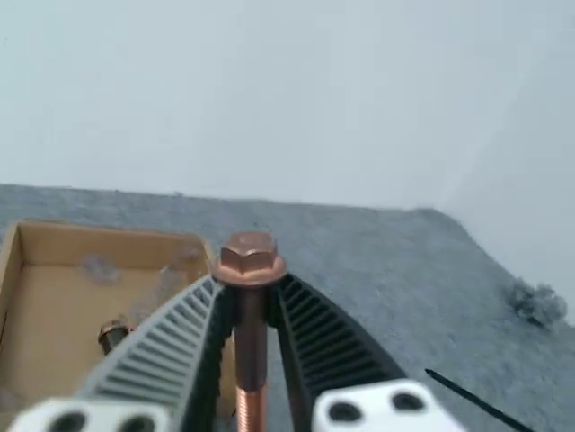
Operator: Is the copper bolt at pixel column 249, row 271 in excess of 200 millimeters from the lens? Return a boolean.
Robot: False
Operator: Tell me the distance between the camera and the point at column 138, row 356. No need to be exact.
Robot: 83 millimeters.
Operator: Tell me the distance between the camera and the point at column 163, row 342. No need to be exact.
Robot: 88 millimeters.
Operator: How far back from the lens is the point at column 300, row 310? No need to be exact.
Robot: 101 millimeters.
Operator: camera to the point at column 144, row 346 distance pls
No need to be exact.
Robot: 86 millimeters.
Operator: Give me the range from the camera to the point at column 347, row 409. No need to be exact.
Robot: 71 millimeters.
